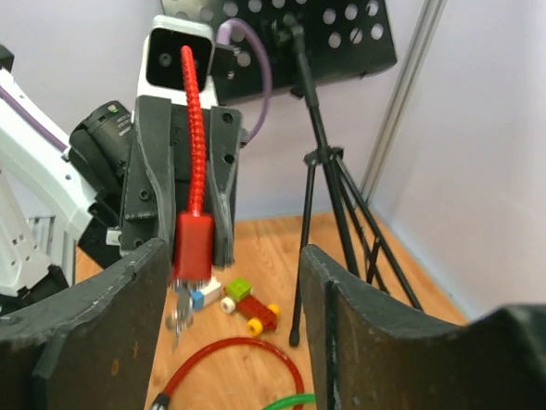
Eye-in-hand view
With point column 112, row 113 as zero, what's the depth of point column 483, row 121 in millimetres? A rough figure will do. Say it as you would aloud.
Four hundred forty-four millimetres
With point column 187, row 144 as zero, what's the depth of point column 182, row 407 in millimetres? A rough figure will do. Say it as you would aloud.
Three hundred twelve millimetres
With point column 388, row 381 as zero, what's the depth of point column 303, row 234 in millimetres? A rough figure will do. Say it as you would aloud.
Six hundred seven millimetres
